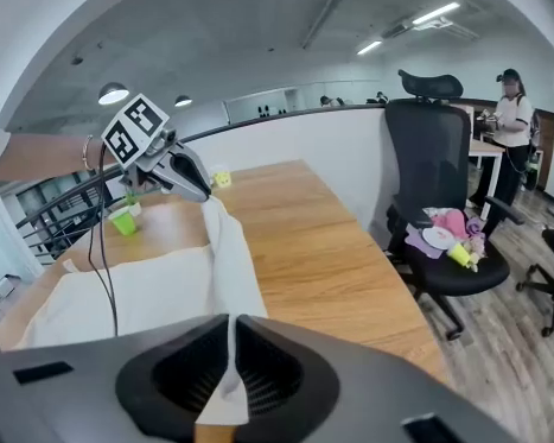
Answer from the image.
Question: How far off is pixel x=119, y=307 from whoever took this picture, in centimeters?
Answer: Roughly 20.7 centimeters.

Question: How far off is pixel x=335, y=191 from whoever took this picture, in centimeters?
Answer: Roughly 97.4 centimeters.

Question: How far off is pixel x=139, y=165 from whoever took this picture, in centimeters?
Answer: Roughly 20.4 centimeters.

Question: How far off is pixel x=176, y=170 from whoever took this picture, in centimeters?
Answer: Roughly 25.5 centimeters.

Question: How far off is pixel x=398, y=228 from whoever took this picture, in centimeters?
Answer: Roughly 71.8 centimeters.

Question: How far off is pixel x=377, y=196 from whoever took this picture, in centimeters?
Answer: Roughly 101.2 centimeters.

